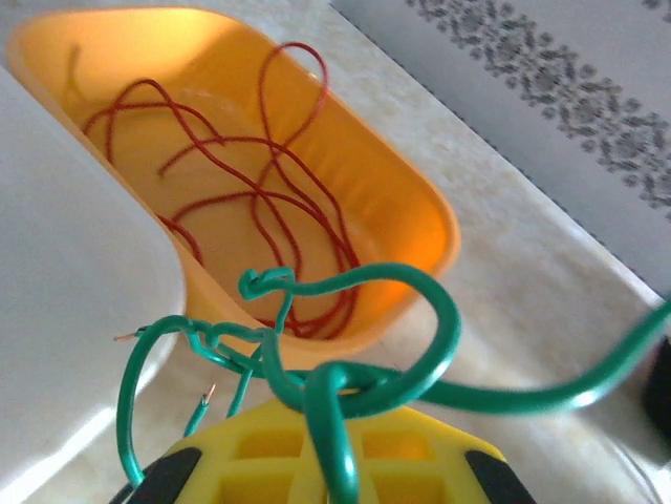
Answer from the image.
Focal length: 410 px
depth check: the surface at (523, 338) beyond the surface at (661, 208)? No.
depth check: the surface at (200, 19) beyond the surface at (240, 313)? Yes.
depth check: the surface at (432, 234) beyond the surface at (103, 195)? Yes.
Kindly provide the distance between the surface at (240, 313) and the surface at (587, 338). In cm, please. Round it. 31
